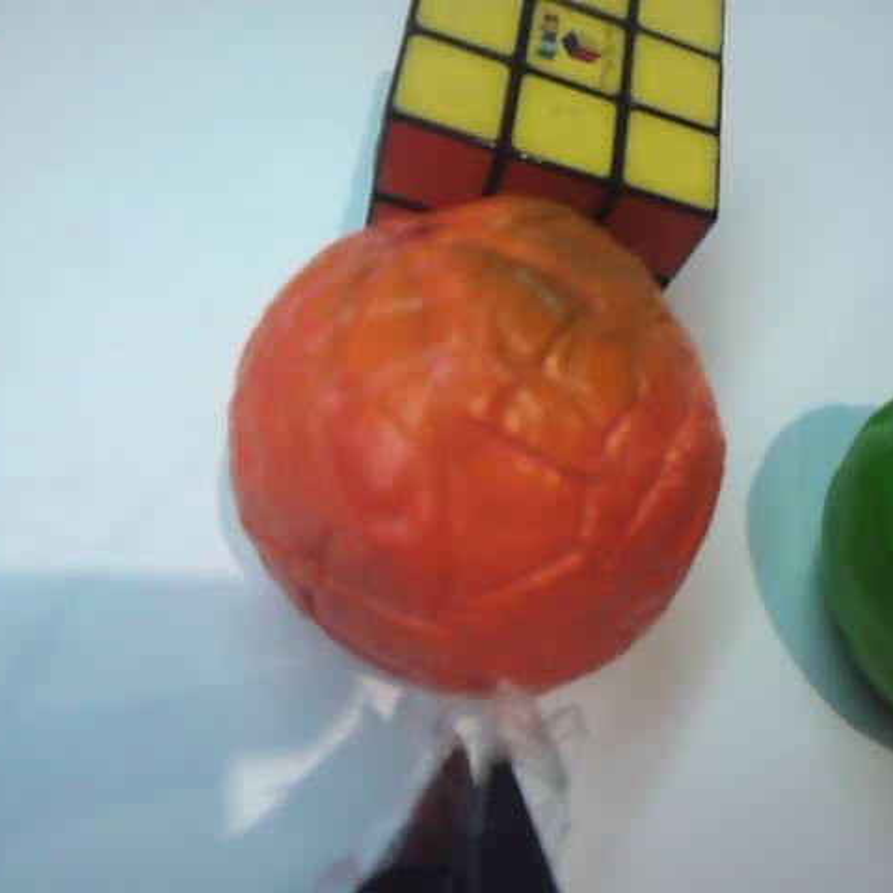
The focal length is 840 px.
> I'd like to know the width of the red-orange fruit. Reply in plain English.
The width across the red-orange fruit works out to 0.066 m.
> Checking: how far is the red-orange fruit from my camera right now? Reply in plain English.
From the lens, the red-orange fruit is about 0.098 m away.
